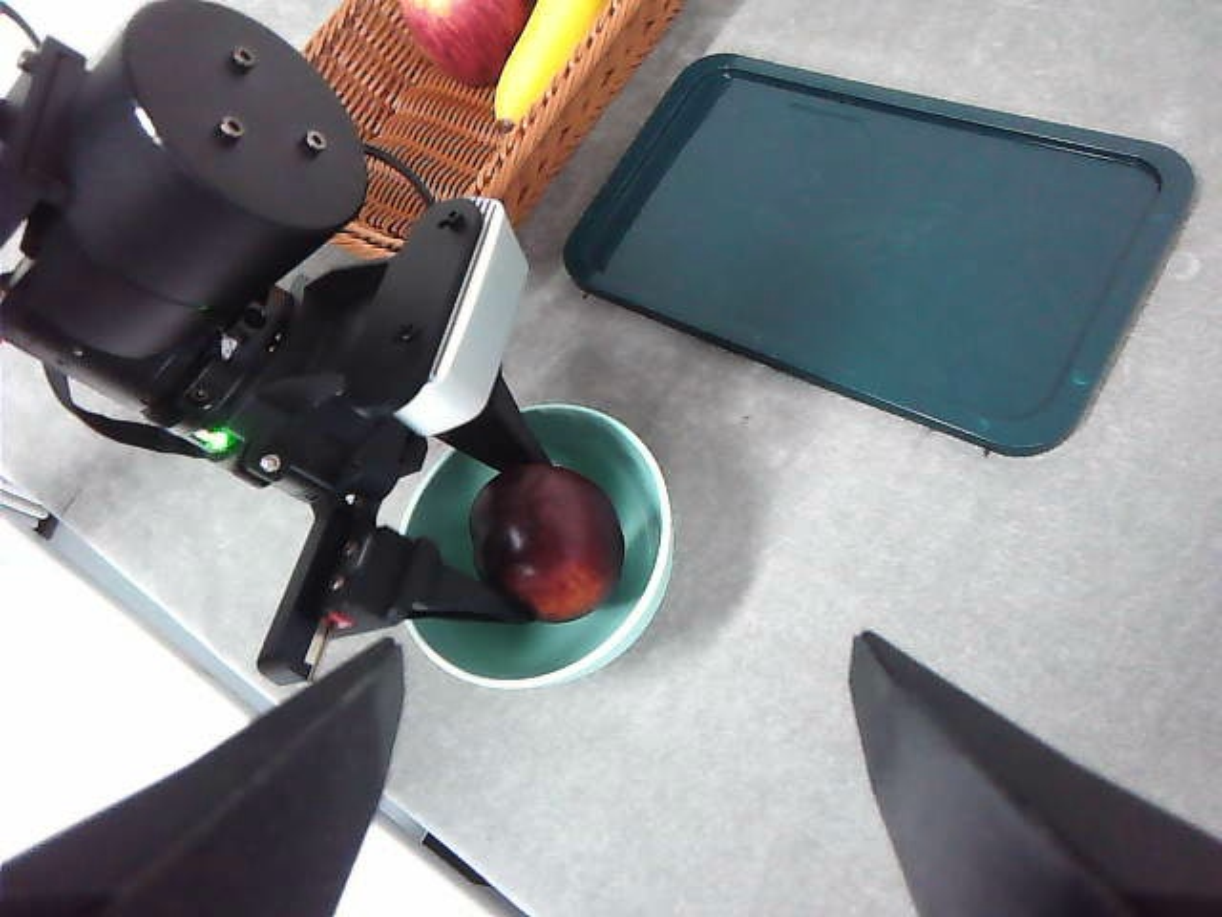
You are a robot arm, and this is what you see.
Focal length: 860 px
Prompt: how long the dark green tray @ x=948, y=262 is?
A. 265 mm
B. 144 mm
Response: A.

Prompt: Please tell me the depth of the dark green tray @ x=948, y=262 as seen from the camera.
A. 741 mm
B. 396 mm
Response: B.

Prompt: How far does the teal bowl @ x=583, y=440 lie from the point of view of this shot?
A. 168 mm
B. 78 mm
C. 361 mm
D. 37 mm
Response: C.

